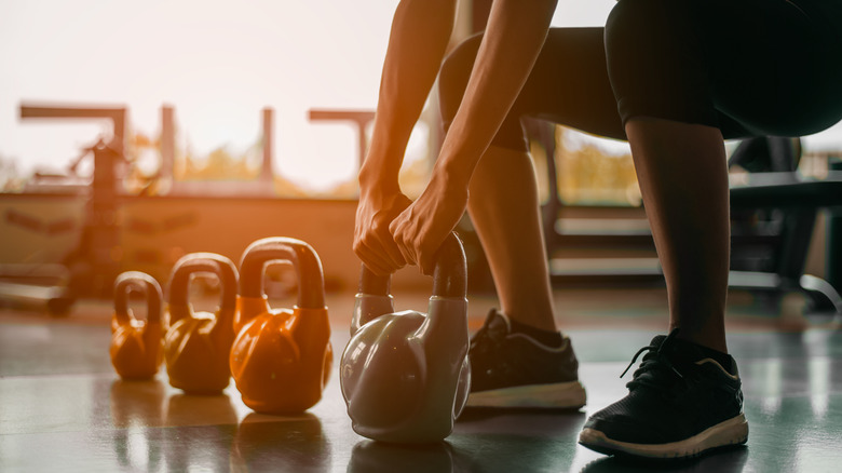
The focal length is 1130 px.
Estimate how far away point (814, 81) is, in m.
1.577
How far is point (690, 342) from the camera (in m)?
1.557
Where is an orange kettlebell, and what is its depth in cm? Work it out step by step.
Location: (282, 335)
Edges: (282, 238), (282, 413)
Apparent span = 413 - 238 = 175 px
True span ~ 27.2 cm
Distance = focal length * true span / apparent span = 1130 * 27.2 / 175 = 175.6 cm
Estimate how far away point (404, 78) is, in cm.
169.9
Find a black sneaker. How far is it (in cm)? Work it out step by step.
Location: (671, 406)
Edges: (579, 438), (738, 382)
Apparent span = sqrt((738 - 579)**2 + (438 - 382)**2) = 169 px
True span ~ 23.0 cm
Distance = focal length * true span / apparent span = 1130 * 23.0 / 169 = 153.8 cm
